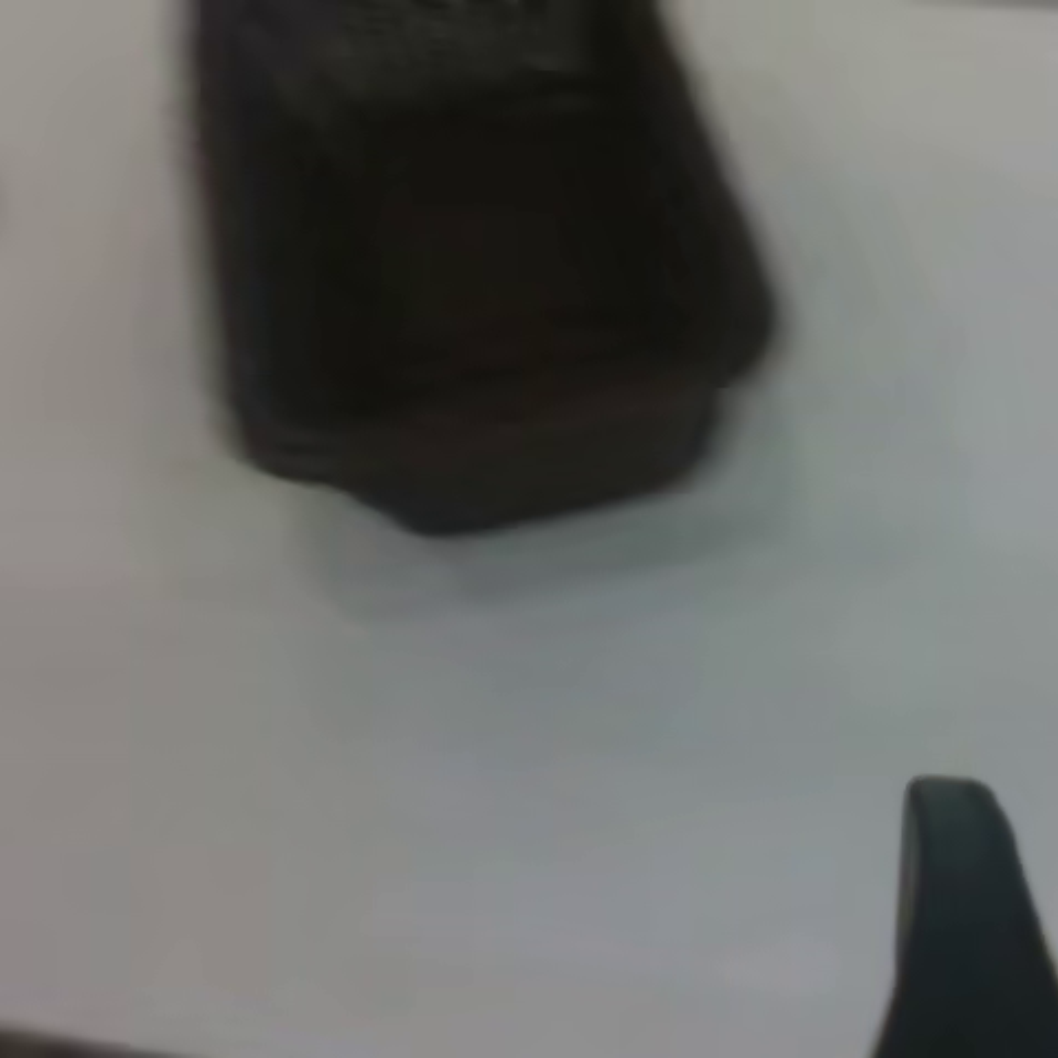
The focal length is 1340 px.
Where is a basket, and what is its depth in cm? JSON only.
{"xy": [486, 265], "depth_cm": 57.4}
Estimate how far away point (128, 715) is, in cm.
49.6
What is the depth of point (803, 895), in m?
0.451
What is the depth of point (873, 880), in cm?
45.3
